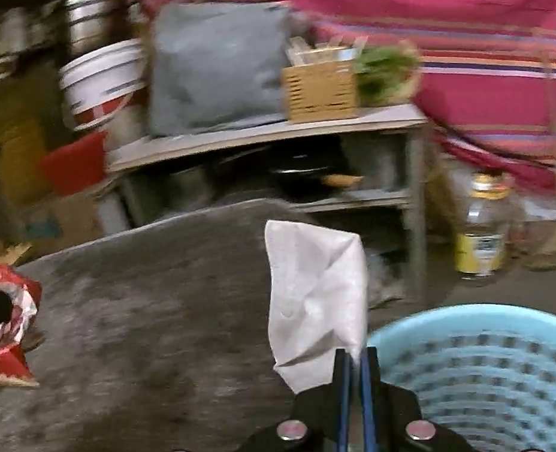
**Distance of point (163, 291) from the lens?**
Close to 39.5 centimetres.

**Find out if point (425, 87) is farther than 140 centimetres from the camera
Reply YES or NO.**
NO

**Does point (271, 410) appear closer to the camera than point (429, 145) in this picture? Reply YES or NO.**
YES

**what is distance between point (271, 410) and point (454, 3)**
roughly 115.6 centimetres

